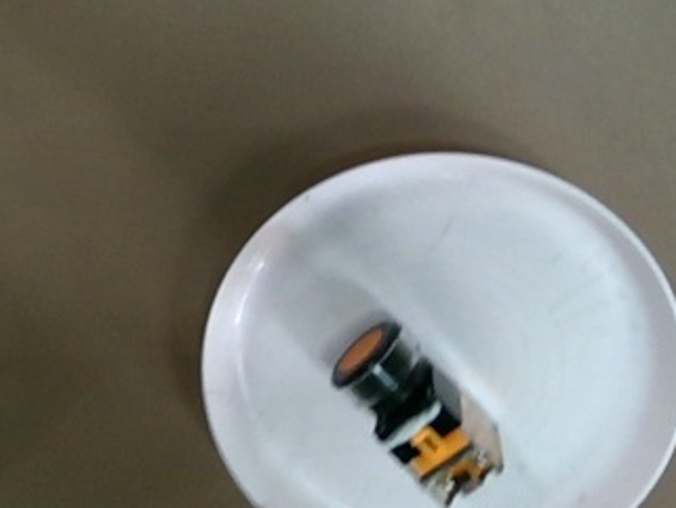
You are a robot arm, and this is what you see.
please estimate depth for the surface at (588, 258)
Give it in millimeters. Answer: about 314 mm
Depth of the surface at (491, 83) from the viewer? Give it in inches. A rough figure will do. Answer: about 12 in
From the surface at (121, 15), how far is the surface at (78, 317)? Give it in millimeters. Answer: about 126 mm
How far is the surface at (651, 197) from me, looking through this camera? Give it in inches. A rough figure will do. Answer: about 12 in
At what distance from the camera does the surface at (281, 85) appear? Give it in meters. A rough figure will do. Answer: about 0.30 m
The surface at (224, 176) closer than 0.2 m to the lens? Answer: no
